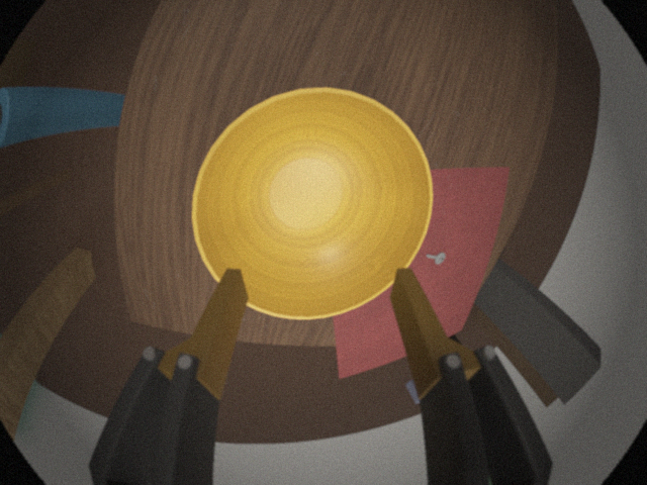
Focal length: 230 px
what is distance of the bowl near [312, 202] to the camera
(1) 237 millimeters
(2) 342 millimeters
(1)

At what distance from the camera does pixel [391, 88] appear?
(1) 440 millimeters
(2) 134 millimeters
(3) 199 millimeters
(4) 296 millimeters
(3)

Which lies at the greater depth: the key near [438, 257] or pixel [320, 392]?
(1) the key near [438, 257]
(2) pixel [320, 392]
(2)

Tell me how far into the scene pixel [71, 258] sits, measured from the camera.
(1) 426 millimeters
(2) 732 millimeters
(2)

What's the camera depth reading for pixel [309, 212]?
(1) 382 millimeters
(2) 96 millimeters
(3) 241 millimeters
(4) 152 millimeters
(3)

Depth estimate for pixel [368, 131], please.
(1) 251 millimeters
(2) 505 millimeters
(3) 356 millimeters
(4) 177 millimeters
(4)

Distance of pixel [303, 182] from the lens?
(1) 358 millimeters
(2) 224 millimeters
(2)

